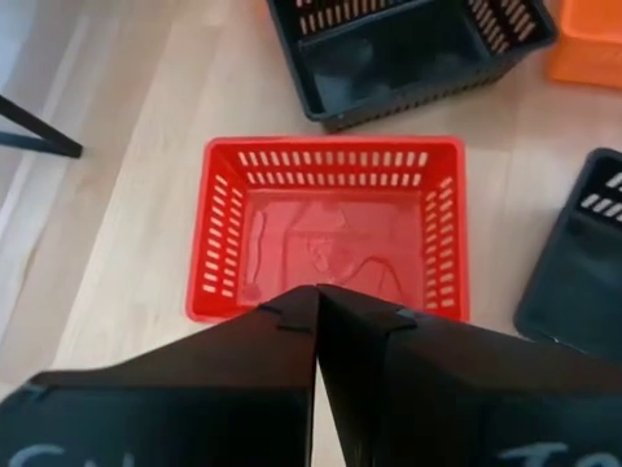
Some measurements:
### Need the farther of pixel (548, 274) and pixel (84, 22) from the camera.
Pixel (84, 22).

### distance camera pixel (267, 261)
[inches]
Approx. 11.3 inches.

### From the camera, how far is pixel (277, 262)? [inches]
Approx. 11.3 inches.

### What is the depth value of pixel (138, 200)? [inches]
Approx. 12.1 inches.

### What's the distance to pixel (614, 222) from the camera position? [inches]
Approx. 10.7 inches.

